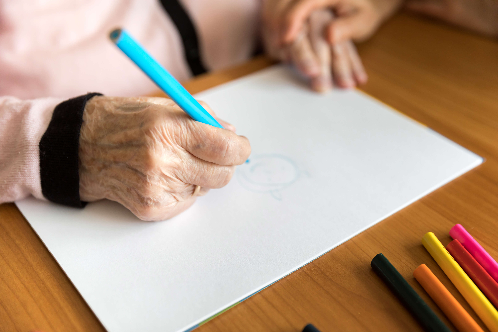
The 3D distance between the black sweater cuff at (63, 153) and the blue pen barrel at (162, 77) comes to 0.10 m.
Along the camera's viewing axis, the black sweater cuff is 0.37 m out.
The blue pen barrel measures 0.01 m across.
